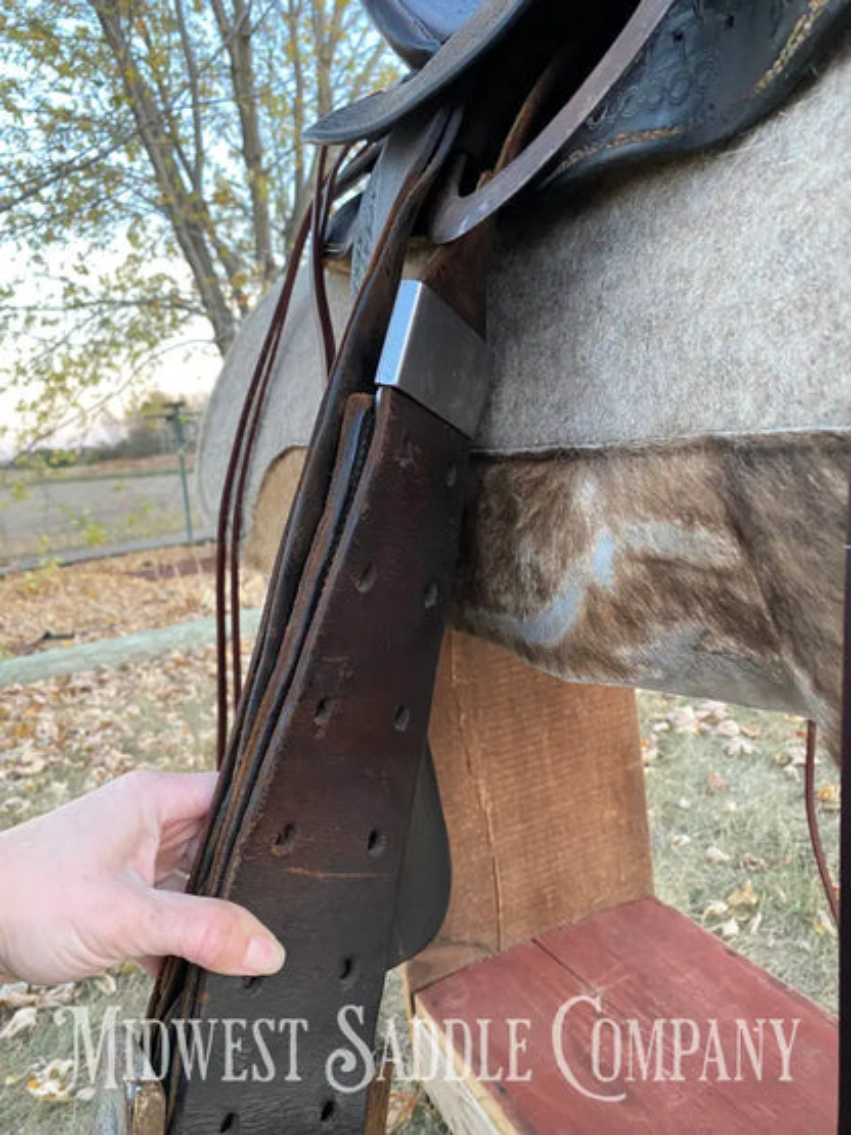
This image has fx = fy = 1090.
(1) What is the true 3D distance from the silver metal clip at column 436, row 358 to the point at column 359, row 780 (millimetres)?
Solution: About 213 millimeters.
(2) What is the true 3D distance from the point at column 183, row 798 to the point at column 520, row 403 (millimetres)?
Solution: About 304 millimeters.
(3) what depth is the silver metal clip at
Measure in millimetres.
Solution: About 531 millimeters.
(4) Camera-to-point at column 359, row 780 range (millimetres)?
Solution: About 545 millimeters.
(5) What's the distance to the point at column 696, row 467 from the camera position (millimetres)?
Solution: About 456 millimeters.
(6) Give me the range from the camera to the point at column 520, row 403. Measure in millimetres.
Solution: About 549 millimeters.
(7) Distance of the point at column 183, row 798 from the lens (millimetres)?
Solution: About 639 millimeters.
